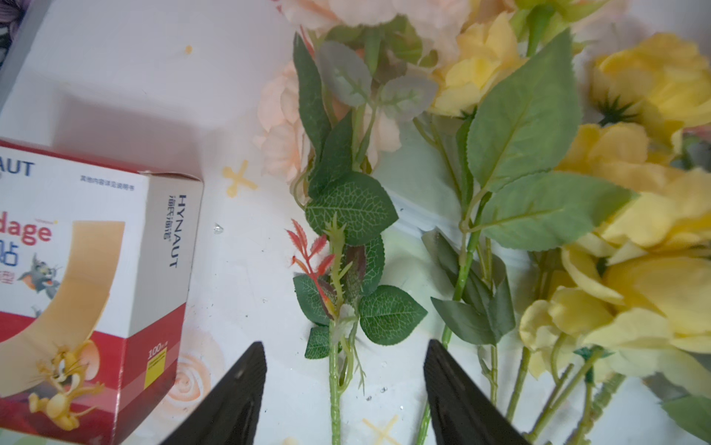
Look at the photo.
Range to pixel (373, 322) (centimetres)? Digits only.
15.1

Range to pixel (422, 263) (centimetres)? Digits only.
16.0

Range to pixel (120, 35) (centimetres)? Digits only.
16.1

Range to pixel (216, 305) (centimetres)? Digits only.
16.3

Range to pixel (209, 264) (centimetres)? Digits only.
16.2

